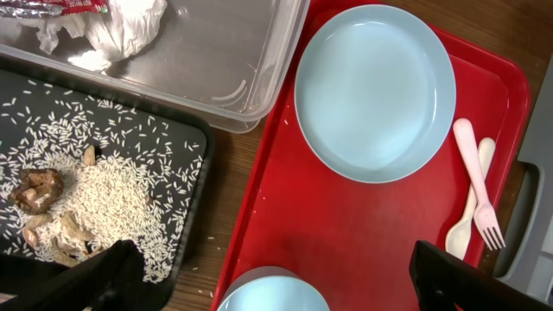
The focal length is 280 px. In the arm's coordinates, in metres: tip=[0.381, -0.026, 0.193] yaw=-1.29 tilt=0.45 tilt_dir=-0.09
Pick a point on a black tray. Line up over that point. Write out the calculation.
Black tray: pixel (23, 271)
Spot straight below the gripper: (243, 179)
Offset right in the image: about -0.200 m
Offset up in the image: about -0.082 m
Image right, in the arm's axes = (cos(yaw), sin(yaw)) = (cos(-1.29), sin(-1.29)) = (0.277, -0.961)
Image up, in the arm's axes = (-sin(yaw), cos(yaw)) = (0.961, 0.277)
Move = offset right * image right + offset up * image up = -0.200 * (0.277, -0.961) + (-0.082) * (0.961, 0.277) = (-0.134, 0.169) m
New position = tip + move = (0.381, -0.026) + (-0.134, 0.169) = (0.247, 0.143) m
Length of the move = sqrt((-0.134)^2 + 0.169^2) = 0.216 m
Lined up to begin with (within 0.02 m)? 0.216 >= 0.02, so no
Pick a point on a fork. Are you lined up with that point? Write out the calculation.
Fork: pixel (486, 224)
Spot straight below the gripper: (243, 179)
Offset right in the image: about 0.289 m
Offset up in the image: about -0.054 m
Image right, in the arm's axes = (cos(yaw), sin(yaw)) = (cos(-1.29), sin(-1.29)) = (0.277, -0.961)
Image up, in the arm's axes = (-sin(yaw), cos(yaw)) = (0.961, 0.277)
Move = offset right * image right + offset up * image up = 0.289 * (0.277, -0.961) + (-0.054) * (0.961, 0.277) = (0.028, -0.293) m
New position = tip + move = (0.381, -0.026) + (0.028, -0.293) = (0.409, -0.319) m
Length of the move = sqrt(0.028^2 + (-0.293)^2) = 0.294 m
Lined up (within 0.02 m)? 0.294 >= 0.02, so no
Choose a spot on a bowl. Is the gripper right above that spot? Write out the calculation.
Bowl: pixel (375, 91)
Spot straight below the gripper: (243, 179)
Offset right in the image: about 0.145 m
Offset up in the image: about 0.099 m
Image right, in the arm's axes = (cos(yaw), sin(yaw)) = (cos(-1.29), sin(-1.29)) = (0.277, -0.961)
Image up, in the arm's axes = (-sin(yaw), cos(yaw)) = (0.961, 0.277)
Move = offset right * image right + offset up * image up = 0.145 * (0.277, -0.961) + 0.099 * (0.961, 0.277) = (0.135, -0.112) m
New position = tip + move = (0.381, -0.026) + (0.135, -0.112) = (0.516, -0.138) m
Length of the move = sqrt(0.135^2 + (-0.112)^2) = 0.175 m
Lined up (within 0.02 m)? 0.175 >= 0.02, so no
